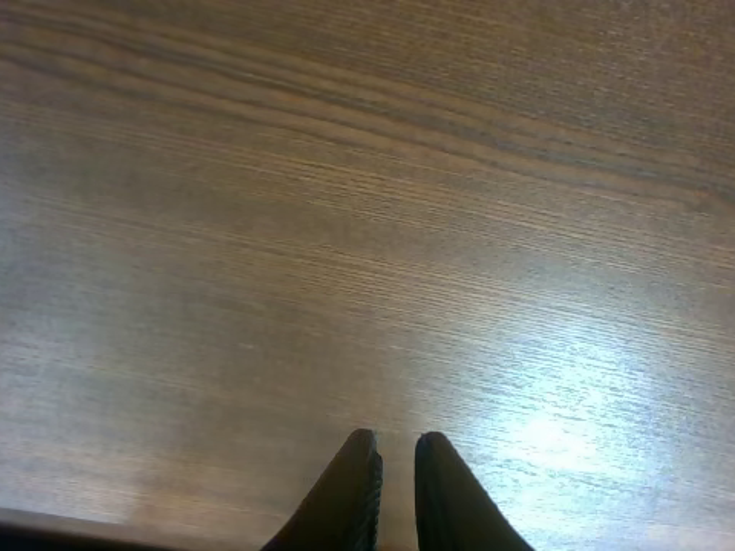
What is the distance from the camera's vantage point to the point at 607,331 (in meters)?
0.29

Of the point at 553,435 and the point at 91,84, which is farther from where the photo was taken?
the point at 553,435

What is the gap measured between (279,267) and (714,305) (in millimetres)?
260

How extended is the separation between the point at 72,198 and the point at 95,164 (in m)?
0.03

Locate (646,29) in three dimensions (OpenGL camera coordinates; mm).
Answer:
(140, 123, -238)

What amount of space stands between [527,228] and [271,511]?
26.4 centimetres

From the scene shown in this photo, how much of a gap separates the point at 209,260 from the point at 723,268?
0.30 metres

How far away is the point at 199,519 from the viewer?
0.36 metres

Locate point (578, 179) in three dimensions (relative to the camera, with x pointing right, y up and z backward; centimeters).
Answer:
(11.5, 5.2, -26.5)

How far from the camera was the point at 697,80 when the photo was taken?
0.801ft

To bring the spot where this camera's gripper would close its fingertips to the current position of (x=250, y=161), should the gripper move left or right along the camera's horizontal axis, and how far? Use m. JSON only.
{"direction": "left", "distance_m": 0.068}

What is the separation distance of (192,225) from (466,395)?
0.642 feet

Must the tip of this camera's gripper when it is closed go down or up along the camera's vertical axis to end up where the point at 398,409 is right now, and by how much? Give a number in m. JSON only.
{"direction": "down", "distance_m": 0.052}

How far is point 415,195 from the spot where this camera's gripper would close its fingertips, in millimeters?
197

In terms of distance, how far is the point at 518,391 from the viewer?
0.31 meters

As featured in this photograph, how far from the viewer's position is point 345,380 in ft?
1.04

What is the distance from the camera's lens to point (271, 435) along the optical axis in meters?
0.34

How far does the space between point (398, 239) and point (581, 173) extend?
4.18 inches

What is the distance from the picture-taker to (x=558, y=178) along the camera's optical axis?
26.6cm

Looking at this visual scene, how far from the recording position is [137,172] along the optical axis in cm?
28.0

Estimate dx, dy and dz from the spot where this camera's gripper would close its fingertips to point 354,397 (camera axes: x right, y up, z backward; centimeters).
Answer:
(-1.3, -4.4, -22.6)

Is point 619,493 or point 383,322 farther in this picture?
point 619,493

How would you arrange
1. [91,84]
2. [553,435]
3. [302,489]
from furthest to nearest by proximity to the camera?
[302,489] → [553,435] → [91,84]

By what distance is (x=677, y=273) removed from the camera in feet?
0.92

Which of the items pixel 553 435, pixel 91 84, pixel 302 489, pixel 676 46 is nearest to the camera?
pixel 676 46

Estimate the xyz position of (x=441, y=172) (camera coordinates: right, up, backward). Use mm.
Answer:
(41, 56, -268)
